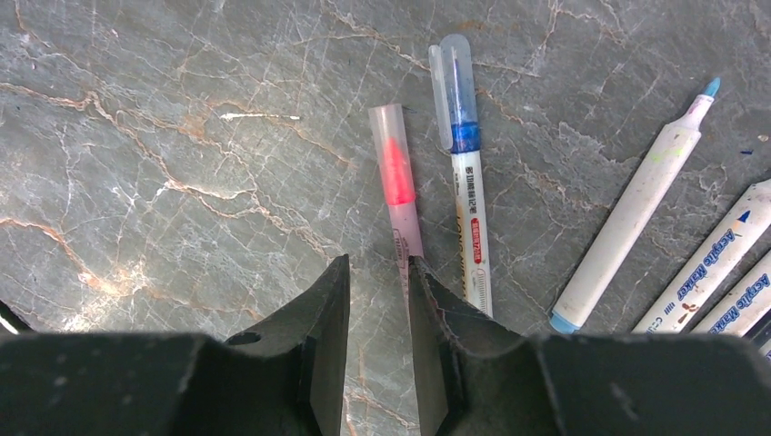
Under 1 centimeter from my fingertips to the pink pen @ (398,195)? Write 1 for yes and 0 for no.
0

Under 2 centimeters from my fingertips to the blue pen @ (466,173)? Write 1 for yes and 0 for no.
0

